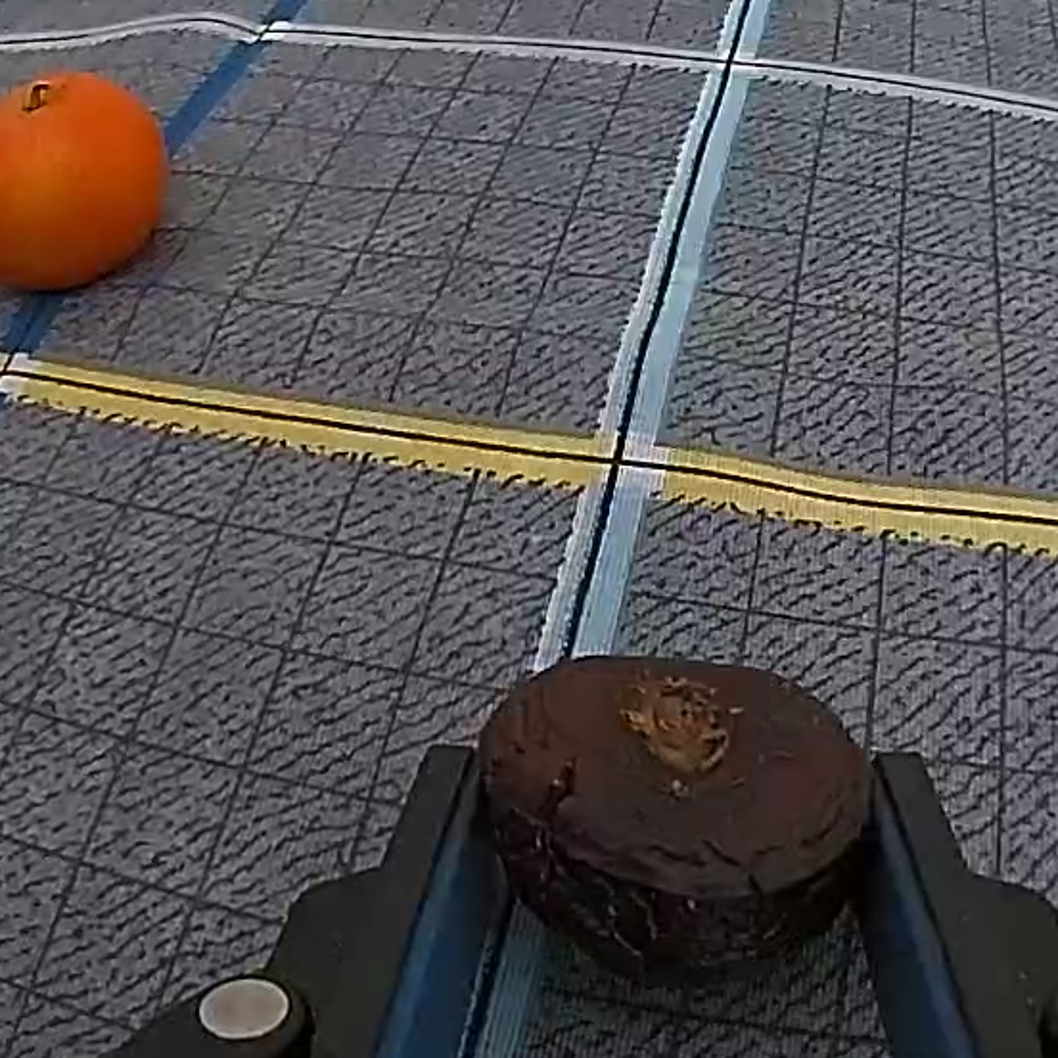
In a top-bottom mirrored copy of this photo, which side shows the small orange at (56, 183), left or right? left
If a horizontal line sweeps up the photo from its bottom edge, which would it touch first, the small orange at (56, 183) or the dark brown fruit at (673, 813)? the dark brown fruit
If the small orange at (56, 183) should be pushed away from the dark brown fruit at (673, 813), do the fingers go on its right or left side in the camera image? right
